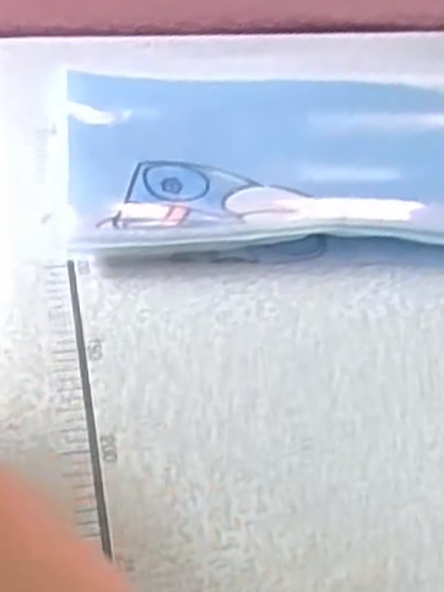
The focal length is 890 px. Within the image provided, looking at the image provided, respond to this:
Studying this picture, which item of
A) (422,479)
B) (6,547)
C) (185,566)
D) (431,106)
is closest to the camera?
(6,547)

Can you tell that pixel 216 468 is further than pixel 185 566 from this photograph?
Yes

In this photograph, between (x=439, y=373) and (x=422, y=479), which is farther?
(x=439, y=373)

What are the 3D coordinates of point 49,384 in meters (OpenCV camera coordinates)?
(-0.065, 0.034, 0.339)

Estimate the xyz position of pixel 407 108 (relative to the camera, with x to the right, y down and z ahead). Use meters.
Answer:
(0.096, -0.096, 0.476)

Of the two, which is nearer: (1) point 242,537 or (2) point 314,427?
(1) point 242,537

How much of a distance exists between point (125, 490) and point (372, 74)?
0.289 m

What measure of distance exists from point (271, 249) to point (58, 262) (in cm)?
9.2

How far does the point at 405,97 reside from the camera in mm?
480

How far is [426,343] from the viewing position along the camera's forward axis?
36.7 cm

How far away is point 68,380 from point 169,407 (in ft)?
0.134

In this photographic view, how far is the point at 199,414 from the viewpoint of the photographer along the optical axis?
333mm

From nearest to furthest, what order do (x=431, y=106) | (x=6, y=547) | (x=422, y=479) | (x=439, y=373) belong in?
(x=6, y=547) → (x=422, y=479) → (x=439, y=373) → (x=431, y=106)

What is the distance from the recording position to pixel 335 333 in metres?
0.371

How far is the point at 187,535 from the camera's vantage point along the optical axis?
29.4 centimetres

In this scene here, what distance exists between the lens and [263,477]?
12.33 inches

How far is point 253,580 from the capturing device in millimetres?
282

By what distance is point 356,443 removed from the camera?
32.5cm

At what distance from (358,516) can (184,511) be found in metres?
0.061

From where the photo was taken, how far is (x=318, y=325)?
1.224 feet

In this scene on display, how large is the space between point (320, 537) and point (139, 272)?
0.482 ft

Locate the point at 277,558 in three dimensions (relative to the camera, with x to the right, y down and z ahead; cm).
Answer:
(1.9, 8.7, 28.9)

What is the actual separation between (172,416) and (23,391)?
57mm
